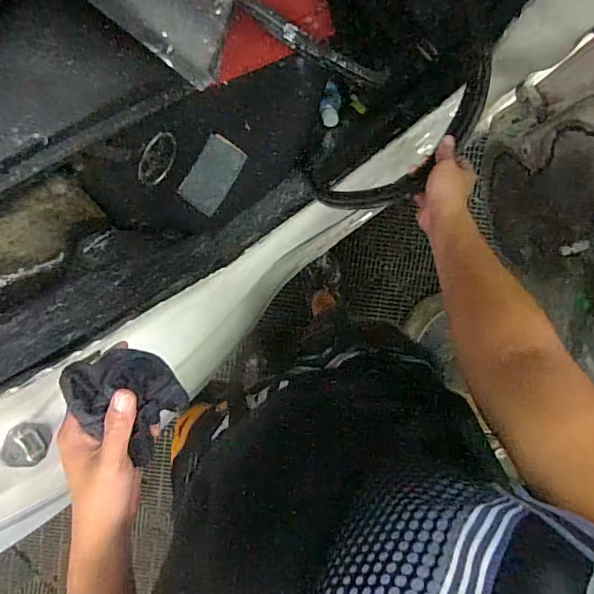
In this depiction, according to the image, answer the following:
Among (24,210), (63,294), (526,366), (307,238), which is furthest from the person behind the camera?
(307,238)

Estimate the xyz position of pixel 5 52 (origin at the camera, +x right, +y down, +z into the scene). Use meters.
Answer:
(-0.312, -0.261, 0.516)

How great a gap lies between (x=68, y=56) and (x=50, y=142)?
103mm

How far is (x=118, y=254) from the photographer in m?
0.71

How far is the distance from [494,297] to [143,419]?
0.35 m

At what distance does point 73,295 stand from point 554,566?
579 mm

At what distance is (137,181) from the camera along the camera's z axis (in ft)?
2.70

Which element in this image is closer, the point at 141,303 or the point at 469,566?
the point at 469,566

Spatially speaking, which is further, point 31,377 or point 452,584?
point 31,377

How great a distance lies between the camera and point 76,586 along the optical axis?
381 mm

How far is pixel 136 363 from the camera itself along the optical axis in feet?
1.38

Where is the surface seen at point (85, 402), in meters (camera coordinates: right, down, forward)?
(-0.173, 0.087, 0.395)

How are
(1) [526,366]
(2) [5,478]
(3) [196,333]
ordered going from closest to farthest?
(1) [526,366] → (2) [5,478] → (3) [196,333]

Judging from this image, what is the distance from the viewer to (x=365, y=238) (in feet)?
4.52

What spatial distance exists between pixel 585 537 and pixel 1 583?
1884 mm

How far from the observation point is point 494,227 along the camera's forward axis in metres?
0.92

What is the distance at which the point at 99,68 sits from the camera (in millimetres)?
597

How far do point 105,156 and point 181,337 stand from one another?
331 mm

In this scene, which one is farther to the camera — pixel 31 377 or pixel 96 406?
pixel 31 377

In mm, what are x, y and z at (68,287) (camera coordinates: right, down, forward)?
(-290, -12, 613)

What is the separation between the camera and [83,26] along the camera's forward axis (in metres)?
0.57

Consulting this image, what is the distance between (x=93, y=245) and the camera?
2.293ft

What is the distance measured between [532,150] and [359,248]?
719 millimetres
